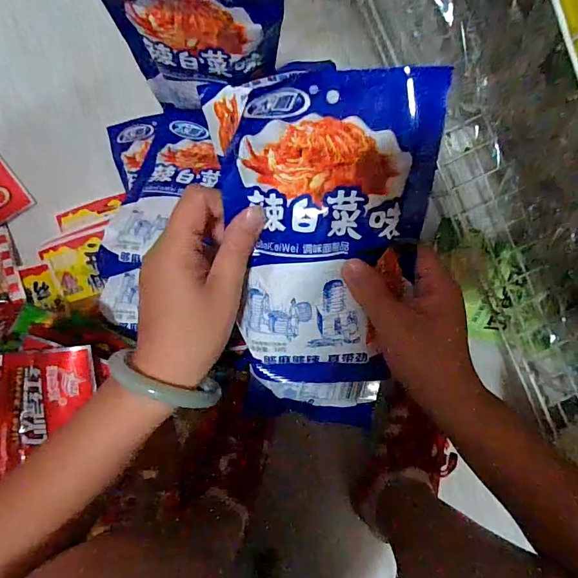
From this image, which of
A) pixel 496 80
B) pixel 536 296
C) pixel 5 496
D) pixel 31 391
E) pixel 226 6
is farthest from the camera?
pixel 536 296

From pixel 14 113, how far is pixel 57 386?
1.104ft

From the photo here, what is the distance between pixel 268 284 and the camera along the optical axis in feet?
0.927

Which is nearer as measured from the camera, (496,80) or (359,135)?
(359,135)

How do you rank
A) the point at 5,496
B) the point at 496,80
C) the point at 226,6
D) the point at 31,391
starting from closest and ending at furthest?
1. the point at 5,496
2. the point at 226,6
3. the point at 31,391
4. the point at 496,80

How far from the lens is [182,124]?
1.576 ft

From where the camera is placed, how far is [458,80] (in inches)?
18.94

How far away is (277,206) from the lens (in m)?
0.269

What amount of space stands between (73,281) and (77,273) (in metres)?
0.012

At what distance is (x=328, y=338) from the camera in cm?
29.7

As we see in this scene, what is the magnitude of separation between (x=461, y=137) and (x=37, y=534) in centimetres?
55.7

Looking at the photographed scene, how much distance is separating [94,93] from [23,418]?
375 mm

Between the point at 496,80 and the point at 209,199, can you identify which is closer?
the point at 209,199

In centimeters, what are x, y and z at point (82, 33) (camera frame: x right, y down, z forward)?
(-24.4, -30.2, 49.2)

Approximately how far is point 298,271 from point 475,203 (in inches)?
14.34

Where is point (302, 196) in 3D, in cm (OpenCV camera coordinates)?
(0.9, -5.8, 26.0)

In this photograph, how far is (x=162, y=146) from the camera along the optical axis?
47.3 cm

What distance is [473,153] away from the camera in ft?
1.689

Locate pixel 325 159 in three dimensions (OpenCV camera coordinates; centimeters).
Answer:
(2.3, -8.2, 26.3)

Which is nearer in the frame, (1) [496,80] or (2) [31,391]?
(2) [31,391]

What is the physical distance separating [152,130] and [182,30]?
16.5cm

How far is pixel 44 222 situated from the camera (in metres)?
0.501

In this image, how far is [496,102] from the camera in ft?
1.563
